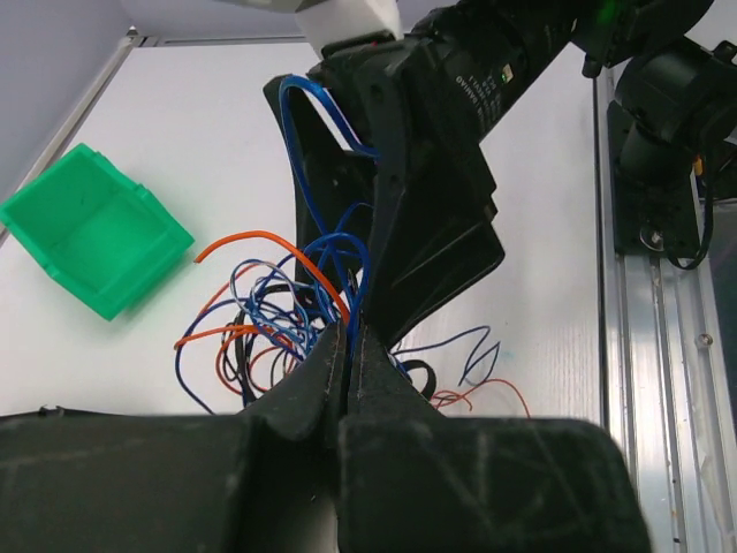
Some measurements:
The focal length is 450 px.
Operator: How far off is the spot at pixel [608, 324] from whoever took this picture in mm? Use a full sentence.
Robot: Looking through the camera, the spot at pixel [608, 324] is about 393 mm away.
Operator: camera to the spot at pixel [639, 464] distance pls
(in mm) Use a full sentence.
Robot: The spot at pixel [639, 464] sits 338 mm from the camera.
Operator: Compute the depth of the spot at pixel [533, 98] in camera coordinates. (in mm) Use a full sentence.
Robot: In this image, the depth of the spot at pixel [533, 98] is roughly 535 mm.
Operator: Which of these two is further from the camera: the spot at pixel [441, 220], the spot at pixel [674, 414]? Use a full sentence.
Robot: Out of the spot at pixel [441, 220] and the spot at pixel [674, 414], the one further from the camera is the spot at pixel [674, 414].
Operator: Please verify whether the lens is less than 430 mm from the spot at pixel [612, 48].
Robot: yes
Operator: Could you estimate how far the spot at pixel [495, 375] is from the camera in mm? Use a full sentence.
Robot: The spot at pixel [495, 375] sits 388 mm from the camera.
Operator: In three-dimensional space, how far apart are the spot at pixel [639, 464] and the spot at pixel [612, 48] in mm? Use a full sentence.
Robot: In the real scene, the spot at pixel [639, 464] and the spot at pixel [612, 48] are separated by 292 mm, point to point.
